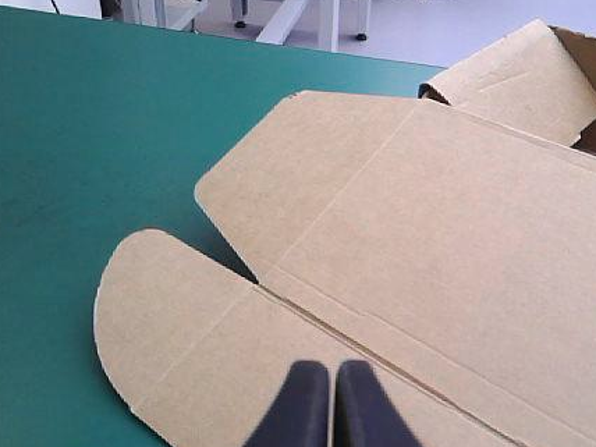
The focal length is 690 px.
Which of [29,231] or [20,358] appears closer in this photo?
[20,358]

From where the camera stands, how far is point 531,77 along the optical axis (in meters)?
0.543

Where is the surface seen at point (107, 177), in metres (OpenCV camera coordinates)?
(-0.153, -0.037, 0.564)

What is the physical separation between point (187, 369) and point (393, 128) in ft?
0.691

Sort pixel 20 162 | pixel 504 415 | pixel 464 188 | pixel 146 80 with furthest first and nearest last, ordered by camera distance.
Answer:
pixel 146 80
pixel 20 162
pixel 464 188
pixel 504 415

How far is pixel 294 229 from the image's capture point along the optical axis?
1.426ft

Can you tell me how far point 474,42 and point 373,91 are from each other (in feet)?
6.674

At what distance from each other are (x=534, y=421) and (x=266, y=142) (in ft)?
0.852

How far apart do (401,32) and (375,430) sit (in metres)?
2.691

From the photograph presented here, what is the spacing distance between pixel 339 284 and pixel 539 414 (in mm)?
130

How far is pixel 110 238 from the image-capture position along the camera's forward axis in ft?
1.629

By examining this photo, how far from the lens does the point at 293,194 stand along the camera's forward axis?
453mm

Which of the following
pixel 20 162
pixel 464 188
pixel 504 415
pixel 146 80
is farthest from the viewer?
pixel 146 80

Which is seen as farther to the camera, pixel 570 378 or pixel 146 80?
pixel 146 80

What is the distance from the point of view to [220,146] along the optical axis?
60.9 cm

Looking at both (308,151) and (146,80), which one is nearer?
(308,151)

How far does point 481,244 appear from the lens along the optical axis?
1.301 ft

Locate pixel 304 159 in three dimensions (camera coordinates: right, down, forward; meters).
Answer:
(0.004, -0.044, 0.470)

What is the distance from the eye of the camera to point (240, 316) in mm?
401

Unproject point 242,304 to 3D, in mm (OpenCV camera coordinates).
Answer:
(-32, 48, 406)

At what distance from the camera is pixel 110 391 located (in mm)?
383

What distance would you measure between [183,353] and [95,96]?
1.228ft

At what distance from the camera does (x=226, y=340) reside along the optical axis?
39.3 centimetres
